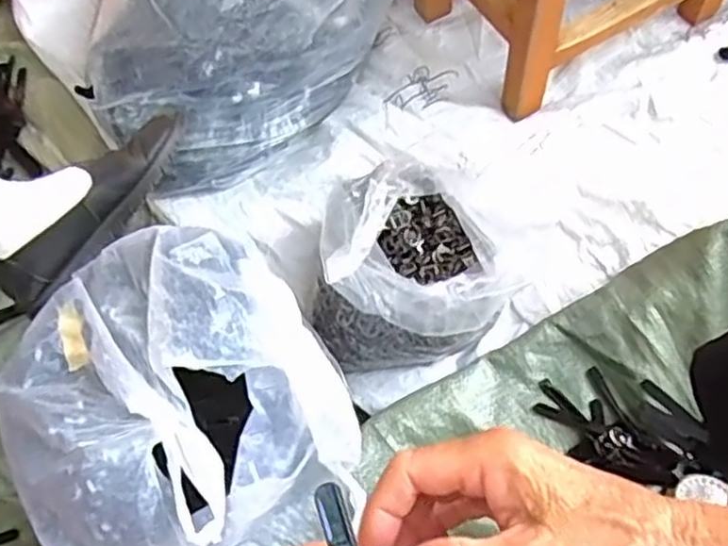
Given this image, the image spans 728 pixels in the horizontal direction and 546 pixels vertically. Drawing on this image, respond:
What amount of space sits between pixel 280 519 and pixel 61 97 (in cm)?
59.9

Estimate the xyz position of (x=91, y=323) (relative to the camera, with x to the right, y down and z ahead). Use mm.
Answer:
(-234, 44, 622)

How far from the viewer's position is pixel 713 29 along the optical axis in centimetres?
88.3

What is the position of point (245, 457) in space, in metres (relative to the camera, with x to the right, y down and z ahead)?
(-0.095, 0.148, 0.578)

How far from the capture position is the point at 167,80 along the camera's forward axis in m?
0.75

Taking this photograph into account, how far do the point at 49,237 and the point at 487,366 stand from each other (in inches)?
17.15

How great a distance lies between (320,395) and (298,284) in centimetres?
21.3

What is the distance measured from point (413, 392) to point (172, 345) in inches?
9.47

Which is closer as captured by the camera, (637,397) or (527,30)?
(637,397)

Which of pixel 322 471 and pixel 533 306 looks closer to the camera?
pixel 322 471

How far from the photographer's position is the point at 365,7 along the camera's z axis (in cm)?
80.6

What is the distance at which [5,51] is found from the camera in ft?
3.10

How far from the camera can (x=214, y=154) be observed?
2.598ft

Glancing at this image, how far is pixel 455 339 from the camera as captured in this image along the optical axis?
65.3cm

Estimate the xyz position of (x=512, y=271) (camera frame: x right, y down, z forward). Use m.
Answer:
(0.159, -0.002, 0.770)

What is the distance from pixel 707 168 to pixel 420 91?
337mm

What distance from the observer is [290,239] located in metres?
0.79

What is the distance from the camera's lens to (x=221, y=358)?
22.32 inches

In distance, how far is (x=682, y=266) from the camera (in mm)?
651

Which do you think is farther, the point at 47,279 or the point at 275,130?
the point at 275,130

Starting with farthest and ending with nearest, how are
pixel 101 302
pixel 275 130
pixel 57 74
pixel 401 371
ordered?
pixel 57 74, pixel 275 130, pixel 401 371, pixel 101 302

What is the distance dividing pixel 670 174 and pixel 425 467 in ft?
2.06

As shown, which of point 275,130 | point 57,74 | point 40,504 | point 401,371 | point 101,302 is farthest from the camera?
point 57,74
